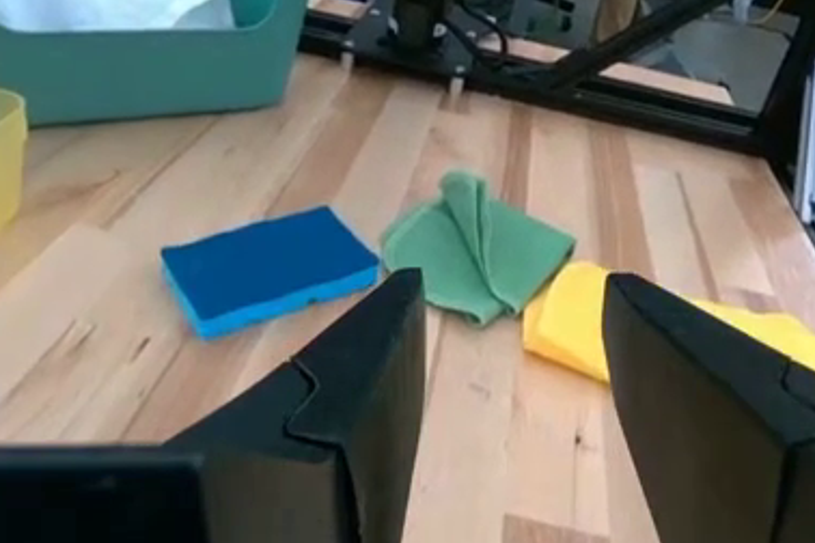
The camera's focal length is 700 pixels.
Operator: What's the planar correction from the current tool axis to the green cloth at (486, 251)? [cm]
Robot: right 0.6 / down 14.0
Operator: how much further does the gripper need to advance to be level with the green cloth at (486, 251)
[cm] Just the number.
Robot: 31.0
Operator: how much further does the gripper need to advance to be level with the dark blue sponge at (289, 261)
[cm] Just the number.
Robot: 27.0
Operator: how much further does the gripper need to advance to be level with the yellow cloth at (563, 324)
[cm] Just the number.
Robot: 26.5
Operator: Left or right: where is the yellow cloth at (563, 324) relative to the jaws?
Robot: right
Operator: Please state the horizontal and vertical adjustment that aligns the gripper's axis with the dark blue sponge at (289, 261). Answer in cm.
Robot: left 10.9 / down 12.8
